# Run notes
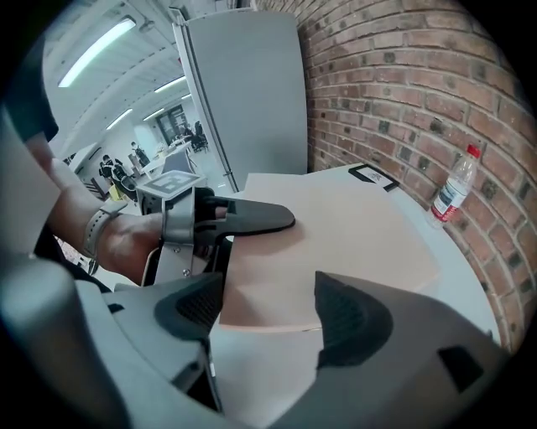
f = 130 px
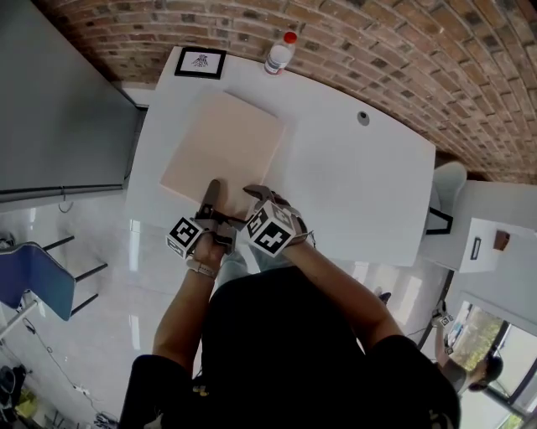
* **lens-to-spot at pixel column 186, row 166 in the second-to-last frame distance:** 91.0 cm
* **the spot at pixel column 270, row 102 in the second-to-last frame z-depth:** 50.6 cm
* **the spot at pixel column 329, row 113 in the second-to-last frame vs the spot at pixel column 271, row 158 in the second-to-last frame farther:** the spot at pixel column 271, row 158 in the second-to-last frame
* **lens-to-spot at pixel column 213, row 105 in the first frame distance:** 45.3 cm
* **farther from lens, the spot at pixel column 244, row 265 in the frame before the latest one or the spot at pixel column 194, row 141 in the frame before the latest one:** the spot at pixel column 194, row 141 in the frame before the latest one
